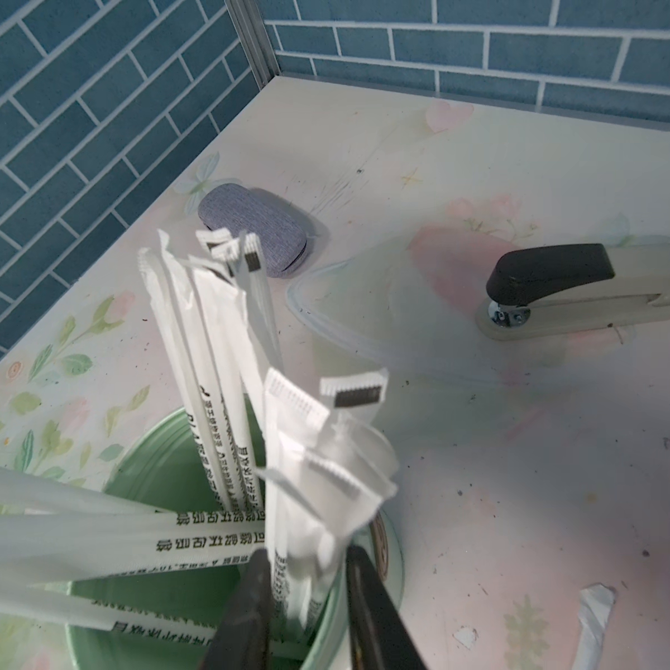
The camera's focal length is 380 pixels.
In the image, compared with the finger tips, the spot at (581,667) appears lower.
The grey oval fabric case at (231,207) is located 37.9 centimetres from the end effector's fingertips.
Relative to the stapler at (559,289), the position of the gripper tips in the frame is lower.
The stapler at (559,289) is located 23.8 centimetres from the end effector's fingertips.
